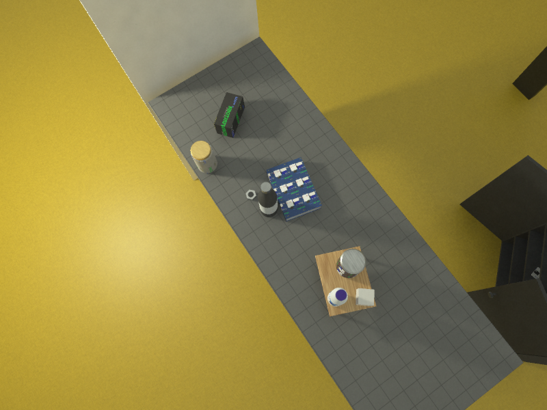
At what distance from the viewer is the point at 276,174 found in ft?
4.647

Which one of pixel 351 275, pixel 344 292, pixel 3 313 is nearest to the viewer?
pixel 344 292

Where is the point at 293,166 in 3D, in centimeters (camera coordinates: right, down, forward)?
(7.0, -13.4, 142.3)

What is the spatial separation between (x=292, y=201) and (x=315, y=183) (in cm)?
11.5

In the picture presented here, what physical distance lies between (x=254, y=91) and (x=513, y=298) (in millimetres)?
1360

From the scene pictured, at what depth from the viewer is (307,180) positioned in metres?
1.407

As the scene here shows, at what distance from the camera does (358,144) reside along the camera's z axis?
8.020ft

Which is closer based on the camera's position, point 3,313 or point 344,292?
point 344,292

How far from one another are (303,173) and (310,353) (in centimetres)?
112.6

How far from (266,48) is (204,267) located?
1.213 m

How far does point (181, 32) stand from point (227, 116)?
31.5 cm

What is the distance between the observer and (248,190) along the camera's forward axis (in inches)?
55.91

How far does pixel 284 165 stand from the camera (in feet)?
4.675

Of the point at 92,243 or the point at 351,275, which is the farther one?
the point at 92,243

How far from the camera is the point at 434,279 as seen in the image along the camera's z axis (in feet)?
4.370

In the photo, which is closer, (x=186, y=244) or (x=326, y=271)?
(x=326, y=271)

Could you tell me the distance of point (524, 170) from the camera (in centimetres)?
173.4

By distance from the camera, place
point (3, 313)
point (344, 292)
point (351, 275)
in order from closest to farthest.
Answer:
1. point (344, 292)
2. point (351, 275)
3. point (3, 313)

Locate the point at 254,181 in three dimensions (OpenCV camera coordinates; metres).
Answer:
(-0.069, -0.083, 1.448)

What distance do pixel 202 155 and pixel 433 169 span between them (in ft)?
5.125

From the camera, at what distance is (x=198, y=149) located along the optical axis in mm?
1347

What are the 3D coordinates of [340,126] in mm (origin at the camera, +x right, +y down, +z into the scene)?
(406, -476, 2482)

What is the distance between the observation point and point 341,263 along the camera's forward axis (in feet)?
3.878
